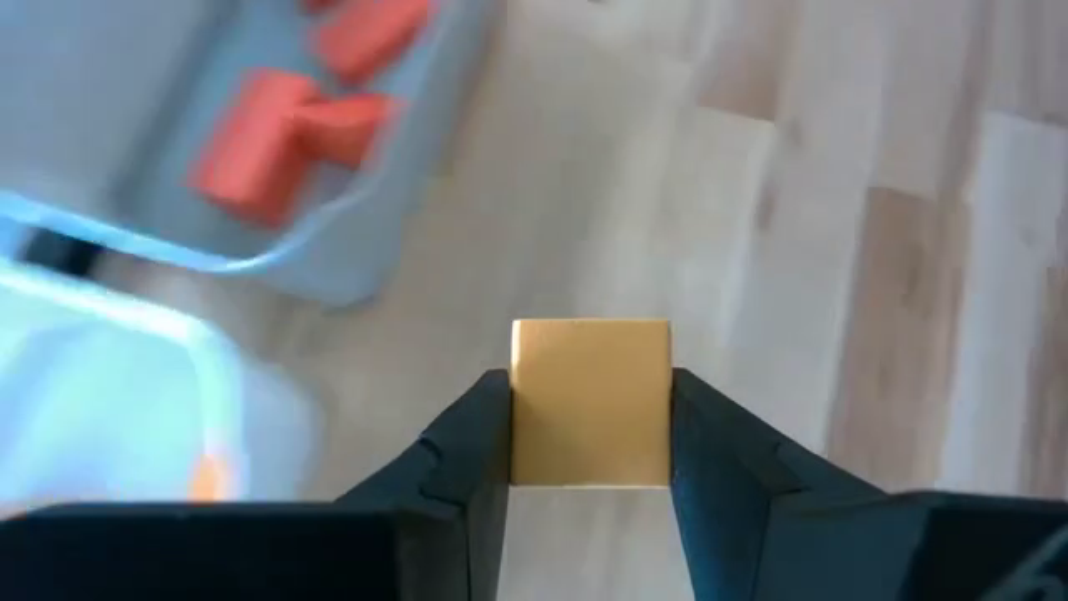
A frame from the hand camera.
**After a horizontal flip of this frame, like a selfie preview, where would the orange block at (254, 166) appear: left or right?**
Right

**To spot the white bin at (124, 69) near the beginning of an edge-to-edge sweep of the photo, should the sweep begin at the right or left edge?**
Left

